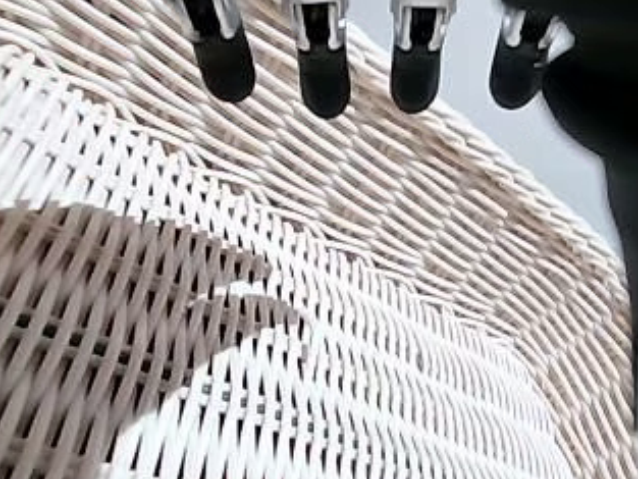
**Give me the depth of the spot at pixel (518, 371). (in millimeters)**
I'd say 296 mm.

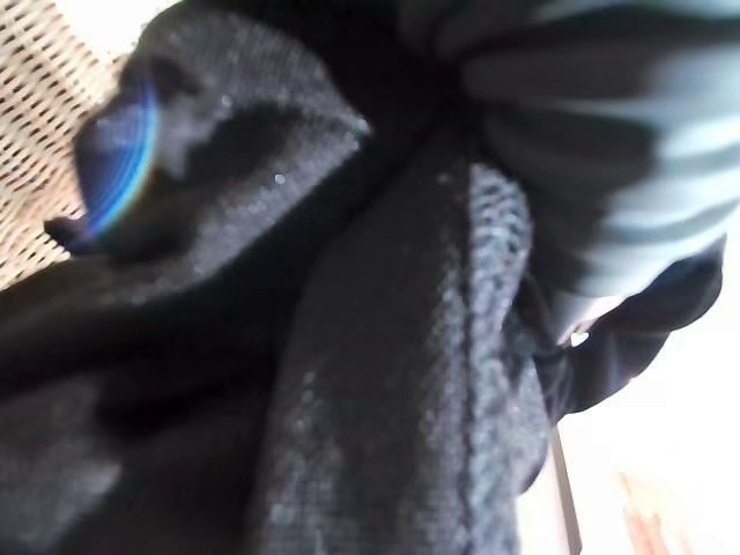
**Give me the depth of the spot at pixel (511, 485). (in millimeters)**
I'd say 55 mm.

